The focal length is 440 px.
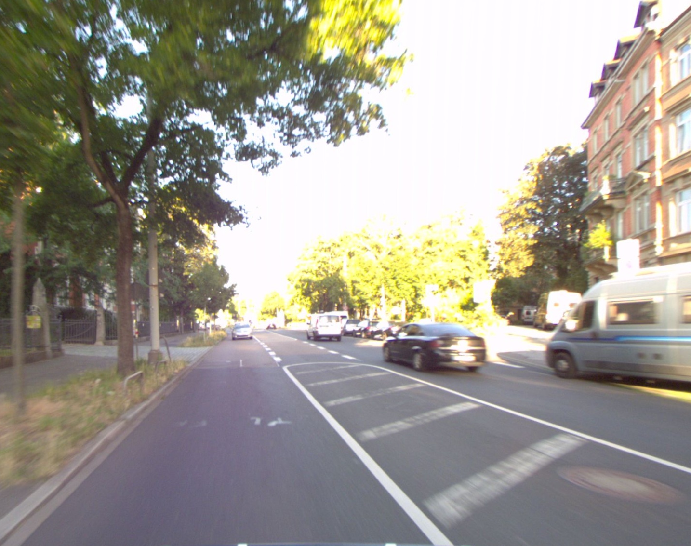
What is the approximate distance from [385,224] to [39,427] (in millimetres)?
50698

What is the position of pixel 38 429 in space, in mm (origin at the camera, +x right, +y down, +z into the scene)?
(-3952, 1985, 4750)

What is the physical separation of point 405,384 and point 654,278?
5188 millimetres

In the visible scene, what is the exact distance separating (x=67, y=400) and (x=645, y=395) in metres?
11.6

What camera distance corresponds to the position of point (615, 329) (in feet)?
36.4

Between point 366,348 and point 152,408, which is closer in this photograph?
point 152,408

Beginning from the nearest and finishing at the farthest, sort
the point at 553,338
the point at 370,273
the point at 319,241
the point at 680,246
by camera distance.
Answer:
the point at 553,338 < the point at 680,246 < the point at 370,273 < the point at 319,241

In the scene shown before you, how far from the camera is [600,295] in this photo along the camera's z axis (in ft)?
37.8

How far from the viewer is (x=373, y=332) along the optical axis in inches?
1270

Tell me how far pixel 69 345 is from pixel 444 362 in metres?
19.2

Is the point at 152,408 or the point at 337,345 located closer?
the point at 152,408

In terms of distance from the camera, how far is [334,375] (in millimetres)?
11986

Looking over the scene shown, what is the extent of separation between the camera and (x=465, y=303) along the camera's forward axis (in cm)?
3663

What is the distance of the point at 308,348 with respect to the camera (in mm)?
21681

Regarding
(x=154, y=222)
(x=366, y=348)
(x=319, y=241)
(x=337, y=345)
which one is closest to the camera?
(x=154, y=222)

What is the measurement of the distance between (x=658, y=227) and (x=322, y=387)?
82.0ft

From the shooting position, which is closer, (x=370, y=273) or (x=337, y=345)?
(x=337, y=345)

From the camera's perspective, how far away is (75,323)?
2160cm

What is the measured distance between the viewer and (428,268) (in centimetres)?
3632

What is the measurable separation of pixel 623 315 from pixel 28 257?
27544 mm

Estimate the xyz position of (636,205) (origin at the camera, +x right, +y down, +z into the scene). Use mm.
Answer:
(16435, -3697, 31521)

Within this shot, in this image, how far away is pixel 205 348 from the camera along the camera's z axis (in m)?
23.5

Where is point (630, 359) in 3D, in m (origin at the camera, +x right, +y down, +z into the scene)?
(5.75, 1.91, 10.77)
